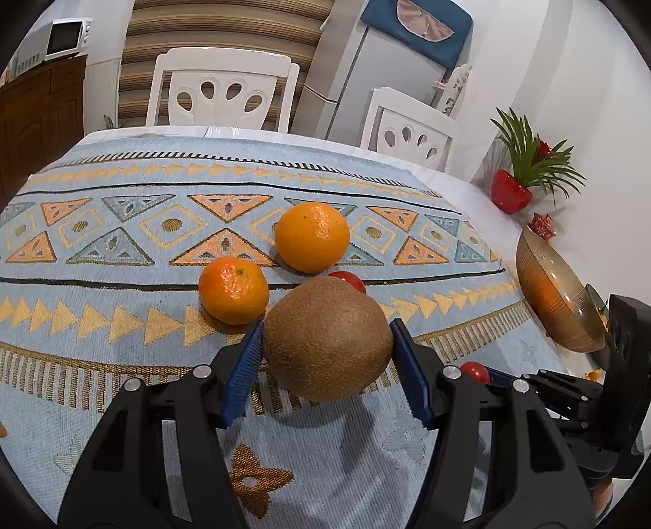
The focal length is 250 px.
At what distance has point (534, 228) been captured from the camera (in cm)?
59.2

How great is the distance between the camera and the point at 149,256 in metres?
0.157

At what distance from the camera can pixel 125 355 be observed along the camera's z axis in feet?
0.344

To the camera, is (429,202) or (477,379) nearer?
(477,379)

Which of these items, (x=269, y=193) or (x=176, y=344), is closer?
(x=176, y=344)

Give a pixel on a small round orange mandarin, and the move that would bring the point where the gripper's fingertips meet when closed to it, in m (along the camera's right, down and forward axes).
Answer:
(232, 290), offset (-0.051, -0.018, 0.003)

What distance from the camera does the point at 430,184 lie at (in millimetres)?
524

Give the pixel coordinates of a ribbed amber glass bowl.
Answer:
[553,296]

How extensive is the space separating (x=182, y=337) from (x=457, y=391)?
14.4 cm

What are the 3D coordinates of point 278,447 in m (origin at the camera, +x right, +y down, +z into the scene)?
(-0.024, 0.098, 0.104)

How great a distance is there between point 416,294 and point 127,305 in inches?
9.34

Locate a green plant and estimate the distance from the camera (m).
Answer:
(527, 159), 0.533 m

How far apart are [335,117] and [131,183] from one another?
1021 mm

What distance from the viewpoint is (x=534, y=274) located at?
0.260 meters

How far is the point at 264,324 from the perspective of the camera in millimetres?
111

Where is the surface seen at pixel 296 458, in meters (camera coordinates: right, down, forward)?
(-0.015, 0.105, 0.102)

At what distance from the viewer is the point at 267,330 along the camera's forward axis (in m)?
0.105

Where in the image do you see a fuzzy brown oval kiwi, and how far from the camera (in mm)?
[327,339], 93 mm

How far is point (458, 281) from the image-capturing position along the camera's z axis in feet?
0.850

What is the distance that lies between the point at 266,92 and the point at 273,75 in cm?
5.2

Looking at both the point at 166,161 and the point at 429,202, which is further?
the point at 429,202
